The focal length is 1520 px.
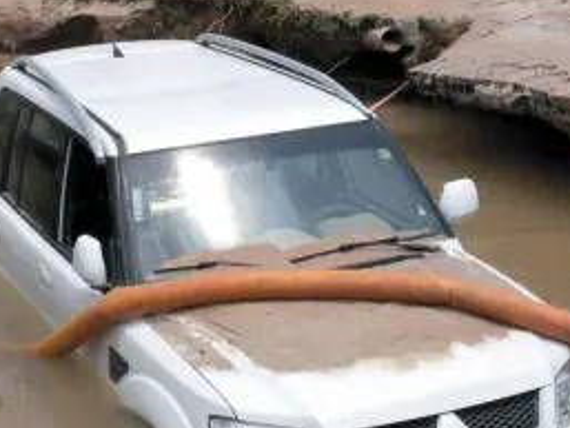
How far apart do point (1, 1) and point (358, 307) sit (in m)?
10.2

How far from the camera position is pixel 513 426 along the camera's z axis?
628 centimetres

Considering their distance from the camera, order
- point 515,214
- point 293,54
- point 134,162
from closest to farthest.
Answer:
point 134,162, point 515,214, point 293,54

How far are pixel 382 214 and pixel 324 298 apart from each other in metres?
0.95

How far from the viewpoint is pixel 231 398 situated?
6074mm

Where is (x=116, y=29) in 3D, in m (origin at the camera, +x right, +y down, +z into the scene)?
(-1.69, -1.85, 15.30)

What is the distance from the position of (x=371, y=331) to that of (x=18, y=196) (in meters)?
2.82

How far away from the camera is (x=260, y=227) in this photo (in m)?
7.33

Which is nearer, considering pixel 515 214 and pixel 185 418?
pixel 185 418

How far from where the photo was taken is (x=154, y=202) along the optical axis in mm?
7354

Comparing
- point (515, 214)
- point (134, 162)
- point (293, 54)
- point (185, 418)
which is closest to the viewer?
point (185, 418)

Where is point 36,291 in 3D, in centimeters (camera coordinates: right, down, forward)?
(-133, 42, 811)

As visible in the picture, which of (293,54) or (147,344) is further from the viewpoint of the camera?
(293,54)

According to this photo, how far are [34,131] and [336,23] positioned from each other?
6172mm

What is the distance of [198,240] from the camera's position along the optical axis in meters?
7.23

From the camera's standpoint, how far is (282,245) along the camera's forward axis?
7234mm

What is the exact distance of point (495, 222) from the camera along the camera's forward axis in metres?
11.4

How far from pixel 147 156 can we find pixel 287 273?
112 centimetres

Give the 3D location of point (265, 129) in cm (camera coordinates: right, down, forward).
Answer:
(-10, -42, 765)

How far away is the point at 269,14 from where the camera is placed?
14.7 m

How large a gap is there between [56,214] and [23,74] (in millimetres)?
1315

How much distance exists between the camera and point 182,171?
24.4ft
